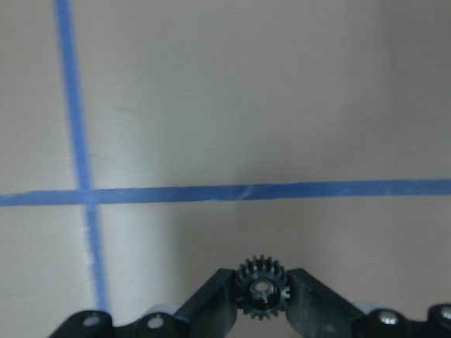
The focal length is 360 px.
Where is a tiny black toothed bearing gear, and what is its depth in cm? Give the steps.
Pixel: (262, 287)
Opposite edges: (237, 287), (289, 287)
Size in pixels = 289 - 237 = 52 px
True size ≈ 2.0 cm
Distance from the camera = focal length · true size / size in pixels = 360 · 2.0 / 52 = 13.8 cm
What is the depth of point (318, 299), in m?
0.12
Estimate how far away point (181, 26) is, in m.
0.22
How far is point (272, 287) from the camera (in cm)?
13.1
